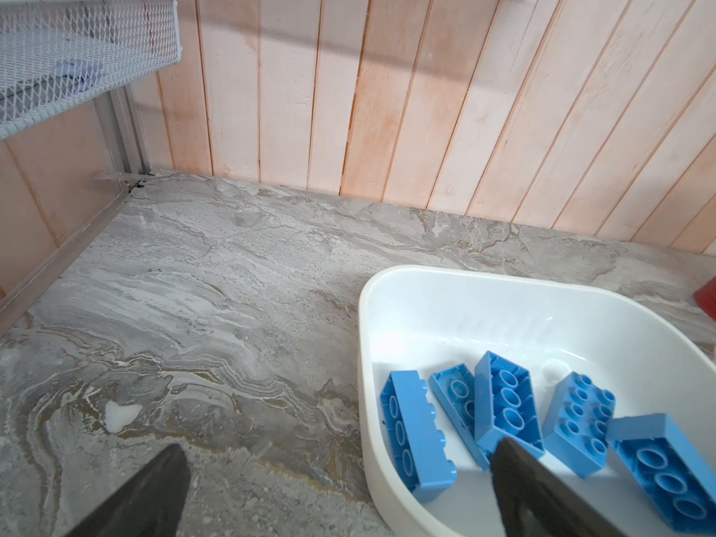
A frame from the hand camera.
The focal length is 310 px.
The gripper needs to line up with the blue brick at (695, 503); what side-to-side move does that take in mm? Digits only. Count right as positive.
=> +202
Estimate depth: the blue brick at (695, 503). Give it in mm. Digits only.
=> 175
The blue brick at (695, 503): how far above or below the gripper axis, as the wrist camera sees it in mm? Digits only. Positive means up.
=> -98
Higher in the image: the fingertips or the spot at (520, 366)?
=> the spot at (520, 366)
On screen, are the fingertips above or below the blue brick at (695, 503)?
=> above
